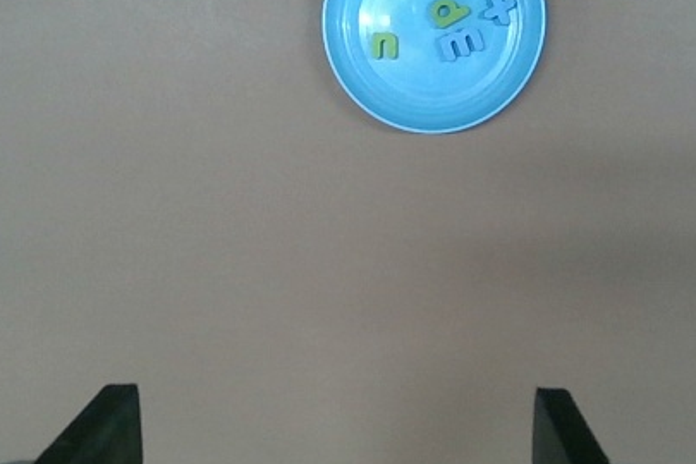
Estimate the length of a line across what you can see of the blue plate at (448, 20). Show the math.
True span ≈ 19.7 cm
Edges: (323, 20), (543, 20)
Span in pixels = 543 - 323 = 220 px
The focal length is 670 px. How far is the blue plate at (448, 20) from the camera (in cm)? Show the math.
Depth = focal length * true span / span in pixels = 670 * 19.7 / 220 = 60.0 cm
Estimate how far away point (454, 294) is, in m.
0.656
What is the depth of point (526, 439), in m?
0.678
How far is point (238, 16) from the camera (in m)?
0.620
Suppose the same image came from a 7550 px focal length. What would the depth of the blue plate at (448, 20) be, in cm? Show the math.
Depth = focal length * true span / span in pixels = 7550 * 19.7 / 220 = 676.1 cm
